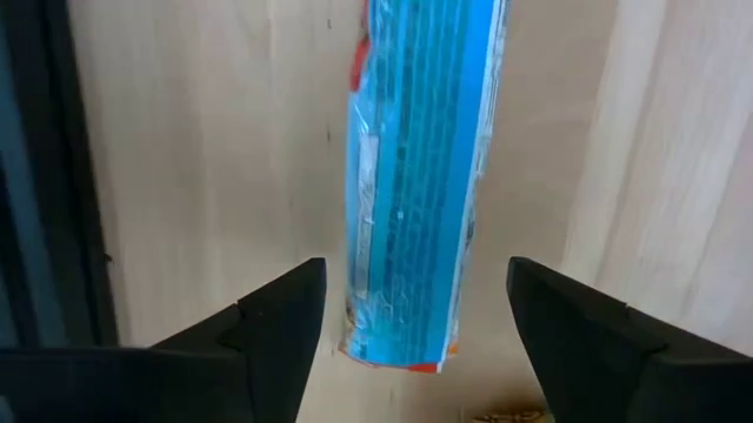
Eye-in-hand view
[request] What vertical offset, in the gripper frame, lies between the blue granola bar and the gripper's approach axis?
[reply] up 33 mm
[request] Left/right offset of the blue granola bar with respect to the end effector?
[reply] left 2 mm
